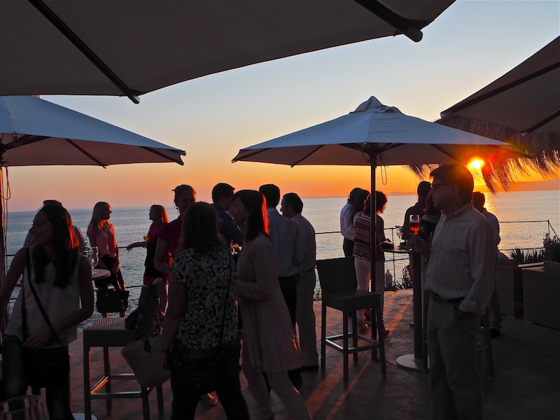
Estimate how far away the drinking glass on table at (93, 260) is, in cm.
391.8
